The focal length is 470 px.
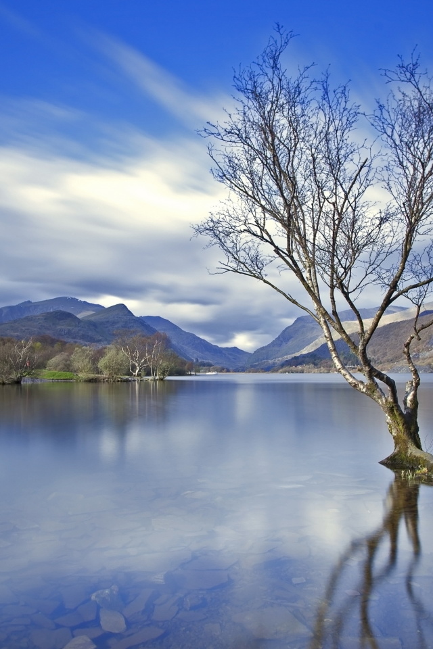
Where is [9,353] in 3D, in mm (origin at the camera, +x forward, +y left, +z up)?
(77250, 34304, -4757)

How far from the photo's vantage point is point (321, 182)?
13.1m

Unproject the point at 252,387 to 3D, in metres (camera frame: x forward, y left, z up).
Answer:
(78.12, -6.06, -10.58)

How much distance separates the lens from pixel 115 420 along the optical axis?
1048 inches

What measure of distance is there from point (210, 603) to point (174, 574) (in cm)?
98

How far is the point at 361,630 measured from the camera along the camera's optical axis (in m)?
4.82

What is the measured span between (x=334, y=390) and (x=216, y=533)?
199ft

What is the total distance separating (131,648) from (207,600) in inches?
49.1

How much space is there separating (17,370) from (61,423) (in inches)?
2293

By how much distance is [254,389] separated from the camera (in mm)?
70188

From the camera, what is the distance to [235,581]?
6098 mm

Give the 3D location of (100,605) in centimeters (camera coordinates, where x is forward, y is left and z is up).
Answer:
(548, 136, -330)

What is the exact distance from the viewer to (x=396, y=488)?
11.4 metres

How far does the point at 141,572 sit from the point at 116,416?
23.5 metres

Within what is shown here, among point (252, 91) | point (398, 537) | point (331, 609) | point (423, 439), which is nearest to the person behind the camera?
point (331, 609)

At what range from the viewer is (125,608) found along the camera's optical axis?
212 inches

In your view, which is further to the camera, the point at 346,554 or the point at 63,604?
the point at 346,554

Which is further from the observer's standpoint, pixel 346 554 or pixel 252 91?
pixel 252 91

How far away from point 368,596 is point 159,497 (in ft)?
19.8

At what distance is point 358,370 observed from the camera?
13.8m

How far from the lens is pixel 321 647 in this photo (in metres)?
4.53

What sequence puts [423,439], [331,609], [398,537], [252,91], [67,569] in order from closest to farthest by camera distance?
[331,609]
[67,569]
[398,537]
[252,91]
[423,439]
